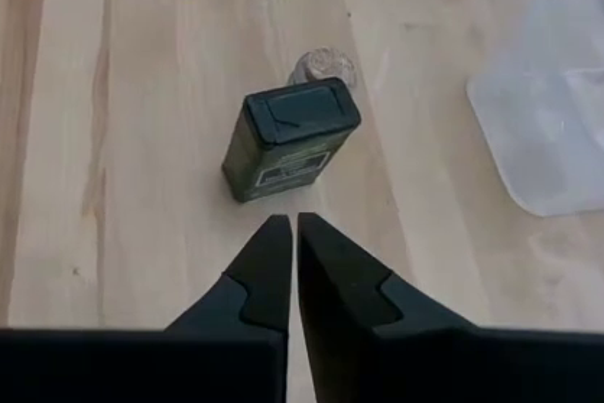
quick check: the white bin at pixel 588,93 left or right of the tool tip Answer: right
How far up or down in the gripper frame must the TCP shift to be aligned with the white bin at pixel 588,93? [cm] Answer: down by 3.8 cm
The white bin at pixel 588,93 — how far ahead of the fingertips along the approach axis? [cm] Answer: 29.4 cm
